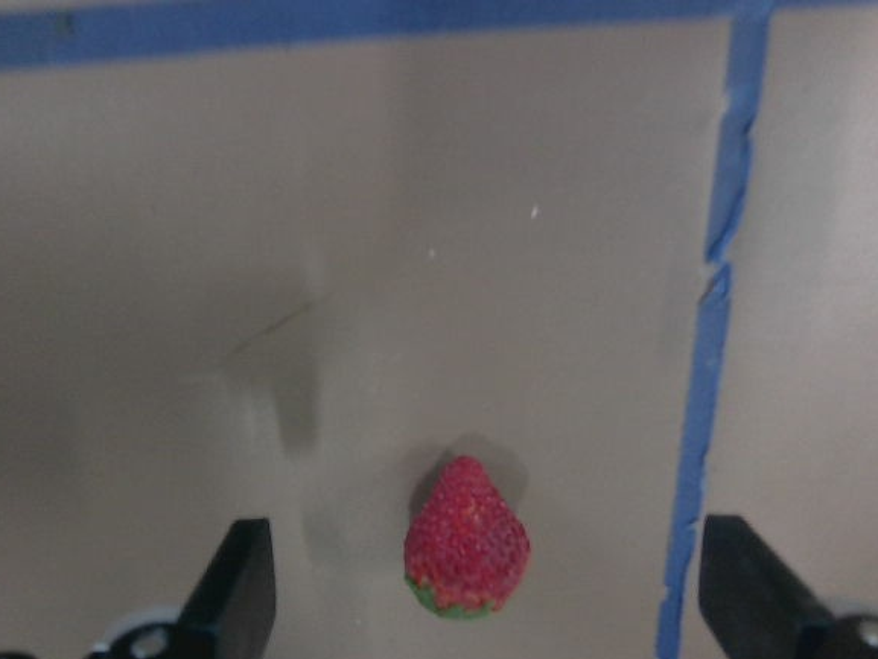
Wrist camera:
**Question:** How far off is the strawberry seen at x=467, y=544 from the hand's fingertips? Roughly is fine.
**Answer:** 1 cm

